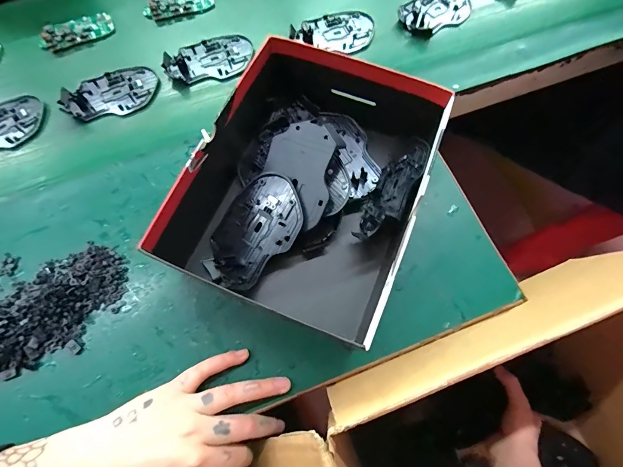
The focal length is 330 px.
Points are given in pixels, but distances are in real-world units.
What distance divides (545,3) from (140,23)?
576 mm

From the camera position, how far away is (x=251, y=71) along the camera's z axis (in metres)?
0.32

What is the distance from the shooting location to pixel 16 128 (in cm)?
40.4

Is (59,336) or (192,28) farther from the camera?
(192,28)

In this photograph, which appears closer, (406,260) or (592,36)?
(406,260)

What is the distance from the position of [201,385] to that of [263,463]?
0.324 ft

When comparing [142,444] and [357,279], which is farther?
[357,279]

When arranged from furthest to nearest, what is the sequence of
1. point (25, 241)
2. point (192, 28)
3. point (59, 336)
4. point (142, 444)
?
1. point (192, 28)
2. point (25, 241)
3. point (59, 336)
4. point (142, 444)

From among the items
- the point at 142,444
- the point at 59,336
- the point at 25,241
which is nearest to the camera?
the point at 142,444

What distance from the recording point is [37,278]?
33.0cm

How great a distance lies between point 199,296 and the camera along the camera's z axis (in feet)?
1.05

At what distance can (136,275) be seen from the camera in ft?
1.10

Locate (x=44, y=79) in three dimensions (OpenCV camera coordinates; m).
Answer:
(-0.343, -0.198, 0.426)

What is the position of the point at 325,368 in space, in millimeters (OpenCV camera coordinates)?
(13, 123, 302)

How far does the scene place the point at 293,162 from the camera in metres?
0.32

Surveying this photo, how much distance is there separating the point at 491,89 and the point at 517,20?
12.7 cm

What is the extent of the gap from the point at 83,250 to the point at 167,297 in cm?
10.3

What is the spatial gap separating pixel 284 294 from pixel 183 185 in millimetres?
137

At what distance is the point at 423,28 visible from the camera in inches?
17.84

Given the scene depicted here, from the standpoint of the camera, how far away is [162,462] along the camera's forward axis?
0.25 m

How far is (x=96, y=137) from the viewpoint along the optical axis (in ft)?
1.32

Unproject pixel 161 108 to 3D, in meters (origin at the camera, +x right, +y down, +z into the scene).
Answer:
(-0.189, -0.158, 0.419)

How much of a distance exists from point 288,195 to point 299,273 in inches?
3.10
